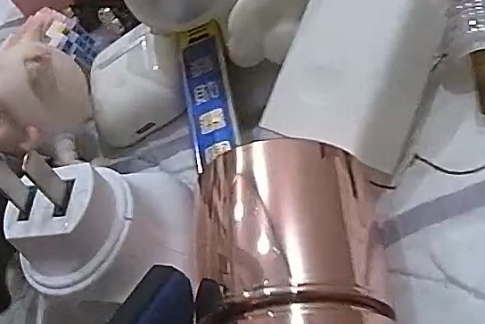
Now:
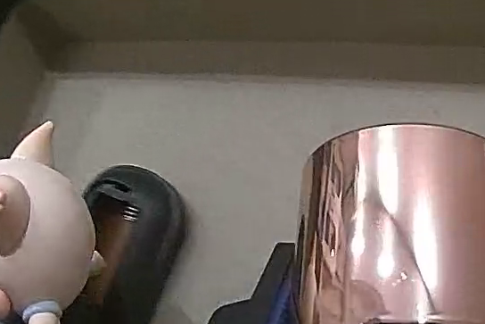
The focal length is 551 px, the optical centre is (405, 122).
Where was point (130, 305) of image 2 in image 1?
out of view
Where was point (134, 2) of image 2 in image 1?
out of view
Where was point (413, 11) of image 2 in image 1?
out of view
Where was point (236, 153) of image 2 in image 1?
out of view
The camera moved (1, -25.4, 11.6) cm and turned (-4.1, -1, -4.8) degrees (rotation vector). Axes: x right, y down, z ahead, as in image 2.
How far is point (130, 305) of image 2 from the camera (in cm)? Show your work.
Same point in image 1: out of view, so can't triangulate
Depth ≈ 14.8 cm
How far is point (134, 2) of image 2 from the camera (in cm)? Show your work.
Same point in image 1: out of view, so can't triangulate
Depth ≈ 18.9 cm
